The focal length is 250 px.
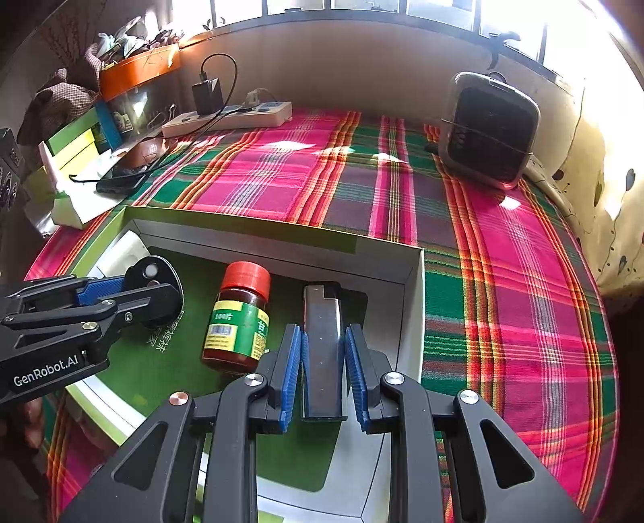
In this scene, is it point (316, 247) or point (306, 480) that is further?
point (316, 247)

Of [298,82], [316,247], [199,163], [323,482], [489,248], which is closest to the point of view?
[323,482]

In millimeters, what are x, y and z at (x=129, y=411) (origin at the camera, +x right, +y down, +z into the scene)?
(-117, 87, 98)

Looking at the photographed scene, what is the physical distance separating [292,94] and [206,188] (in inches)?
13.60

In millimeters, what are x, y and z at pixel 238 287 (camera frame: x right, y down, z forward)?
(-40, 9, 116)

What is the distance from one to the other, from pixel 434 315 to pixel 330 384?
8.2 centimetres

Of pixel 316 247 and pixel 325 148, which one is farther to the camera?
pixel 325 148

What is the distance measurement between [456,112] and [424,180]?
0.096m

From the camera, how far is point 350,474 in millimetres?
89

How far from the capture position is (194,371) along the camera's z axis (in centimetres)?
12.0

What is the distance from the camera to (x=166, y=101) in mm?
430

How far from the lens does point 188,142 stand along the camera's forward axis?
13.09 inches

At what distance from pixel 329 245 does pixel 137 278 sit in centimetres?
12.7

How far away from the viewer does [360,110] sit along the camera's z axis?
0.408 metres

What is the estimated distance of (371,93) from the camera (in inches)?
14.88

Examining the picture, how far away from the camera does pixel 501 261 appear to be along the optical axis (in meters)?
0.172

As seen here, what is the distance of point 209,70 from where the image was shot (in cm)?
40.1
